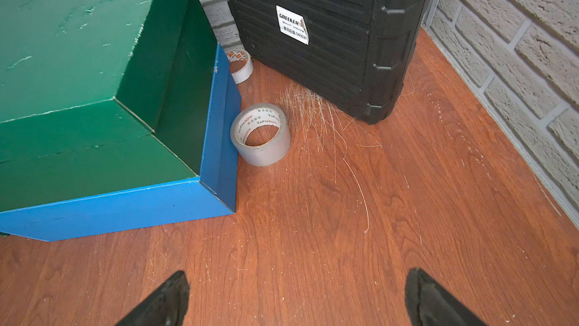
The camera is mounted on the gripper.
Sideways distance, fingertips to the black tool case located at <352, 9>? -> Right: 2.3 in.
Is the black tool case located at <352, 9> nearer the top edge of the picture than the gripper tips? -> Yes.
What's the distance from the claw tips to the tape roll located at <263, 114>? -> About 13.5 in.
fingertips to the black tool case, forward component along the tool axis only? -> About 9.3 in.
